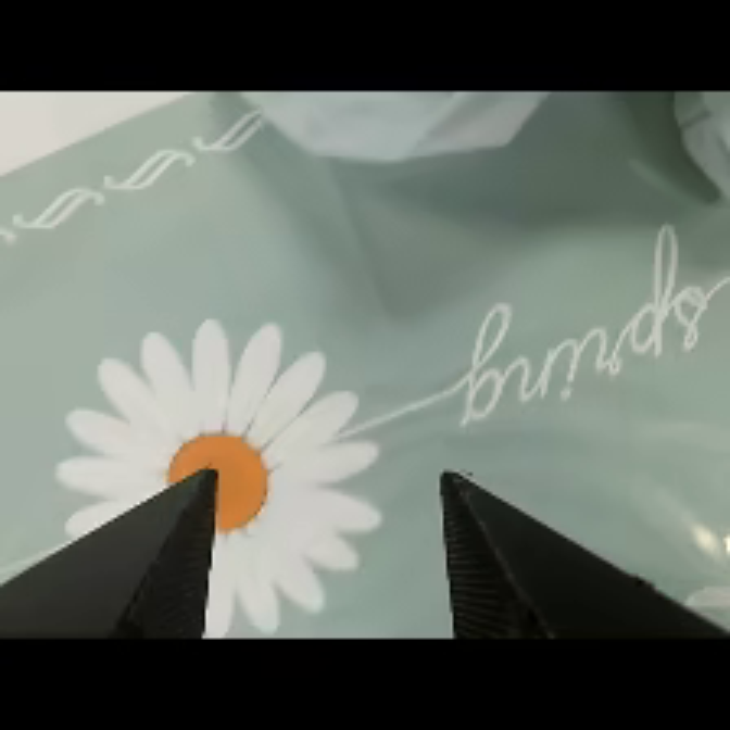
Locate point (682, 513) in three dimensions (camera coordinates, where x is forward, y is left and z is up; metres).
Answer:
(0.300, -0.131, -0.052)

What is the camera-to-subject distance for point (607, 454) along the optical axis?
0.30 m

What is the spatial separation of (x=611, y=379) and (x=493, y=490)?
0.06m

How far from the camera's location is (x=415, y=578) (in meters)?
0.30

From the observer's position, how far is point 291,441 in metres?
0.30

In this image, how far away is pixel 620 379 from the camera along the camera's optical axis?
293 mm

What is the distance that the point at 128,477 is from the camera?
29.7cm

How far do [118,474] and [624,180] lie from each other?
0.709 ft

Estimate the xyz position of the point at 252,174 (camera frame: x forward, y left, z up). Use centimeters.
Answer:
(28.3, 3.2, 7.4)

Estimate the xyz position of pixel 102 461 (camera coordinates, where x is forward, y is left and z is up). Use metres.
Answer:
(0.296, 0.090, -0.032)

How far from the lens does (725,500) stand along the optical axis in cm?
29.9

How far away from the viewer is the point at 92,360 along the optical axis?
292 mm

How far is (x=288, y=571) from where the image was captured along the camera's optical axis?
30.2cm

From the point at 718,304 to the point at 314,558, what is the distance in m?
0.18

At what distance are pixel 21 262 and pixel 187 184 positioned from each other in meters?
0.07

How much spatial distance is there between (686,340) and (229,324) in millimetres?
169

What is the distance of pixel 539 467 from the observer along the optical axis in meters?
0.30
